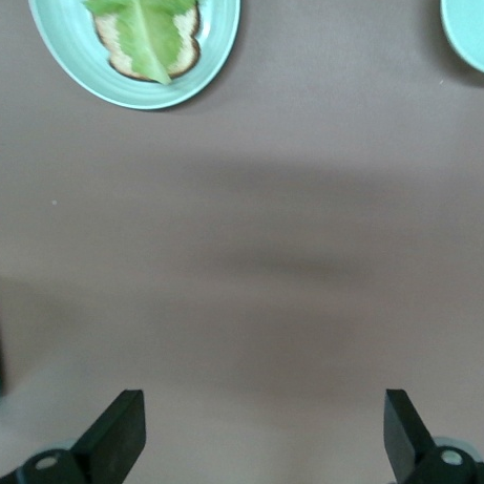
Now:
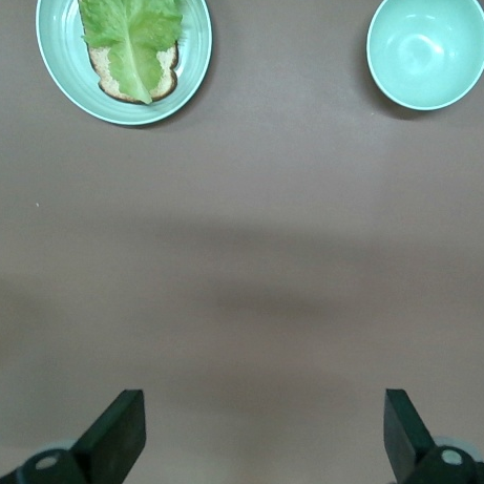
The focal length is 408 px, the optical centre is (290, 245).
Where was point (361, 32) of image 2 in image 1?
out of view
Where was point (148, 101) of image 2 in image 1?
[166, 81]
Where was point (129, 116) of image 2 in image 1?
[147, 97]
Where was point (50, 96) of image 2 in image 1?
[56, 76]
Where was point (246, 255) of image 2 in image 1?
[287, 254]
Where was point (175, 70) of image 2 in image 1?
[197, 38]
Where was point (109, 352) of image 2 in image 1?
[143, 356]
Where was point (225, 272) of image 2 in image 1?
[264, 273]
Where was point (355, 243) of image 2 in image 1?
[415, 239]
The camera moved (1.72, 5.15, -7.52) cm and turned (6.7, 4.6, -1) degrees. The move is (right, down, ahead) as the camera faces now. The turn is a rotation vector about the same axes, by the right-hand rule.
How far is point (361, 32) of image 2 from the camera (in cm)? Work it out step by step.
Match in image 1: out of view, so can't triangulate
Depth by eye ≈ 48.1 cm
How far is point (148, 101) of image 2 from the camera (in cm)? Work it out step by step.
Match in image 1: (166, 81)
Lens distortion: small
Corrected for the turn = (166, 81) rotated by (-6.7, -4.6, 1) degrees = (137, 128)
Disparity in y = 128 - 101 = 27 px
Pixels from centre = 128 - 245 = -117 px
Depth = (focal length × move down - pixels from centre × move ahead) / disparity = (408 × 5.15 - (-117) × (-7.52)) / 27 = (2101.2 - 879.84) / 27 = 1221.36 / 27 = 45.2 cm
